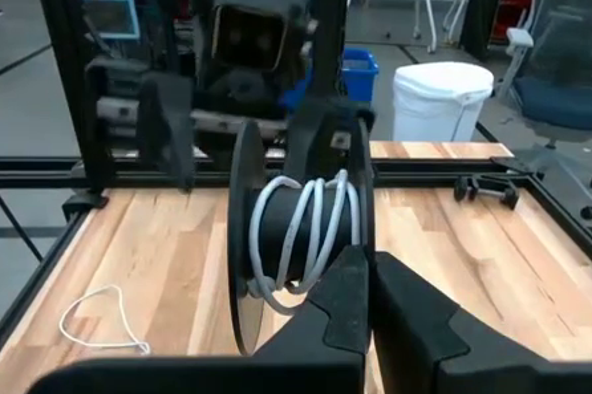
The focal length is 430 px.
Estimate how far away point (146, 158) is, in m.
0.265
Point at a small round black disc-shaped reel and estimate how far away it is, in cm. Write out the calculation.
Location: (473, 186)
Edges: (454, 186), (518, 196)
Span in pixels = sqrt((518 - 454)^2 + (196 - 186)^2) = 65 px
True span: about 10.3 cm
Distance from the camera = focal length * true span / span in pixels = 430 * 10.3 / 65 = 68.1 cm
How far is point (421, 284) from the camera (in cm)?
8.4
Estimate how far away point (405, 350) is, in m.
0.073
